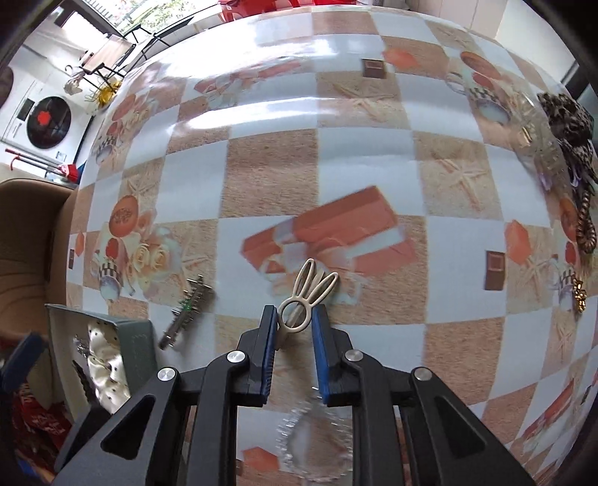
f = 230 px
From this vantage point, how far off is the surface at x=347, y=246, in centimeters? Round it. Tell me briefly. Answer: Looking through the camera, the surface at x=347, y=246 is about 13 centimeters away.
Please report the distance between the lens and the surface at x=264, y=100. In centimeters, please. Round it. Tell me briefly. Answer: From the lens, the surface at x=264, y=100 is about 15 centimeters away.
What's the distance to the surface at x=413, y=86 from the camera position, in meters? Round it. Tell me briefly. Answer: The range from the camera to the surface at x=413, y=86 is 0.13 meters.
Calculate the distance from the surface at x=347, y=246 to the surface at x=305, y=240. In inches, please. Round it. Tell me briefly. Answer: Between the surface at x=347, y=246 and the surface at x=305, y=240, the distance is 1 inch.
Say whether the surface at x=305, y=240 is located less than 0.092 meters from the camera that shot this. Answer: nope
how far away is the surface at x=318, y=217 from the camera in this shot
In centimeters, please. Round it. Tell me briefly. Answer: The estimated depth of the surface at x=318, y=217 from the camera is 13 centimeters.
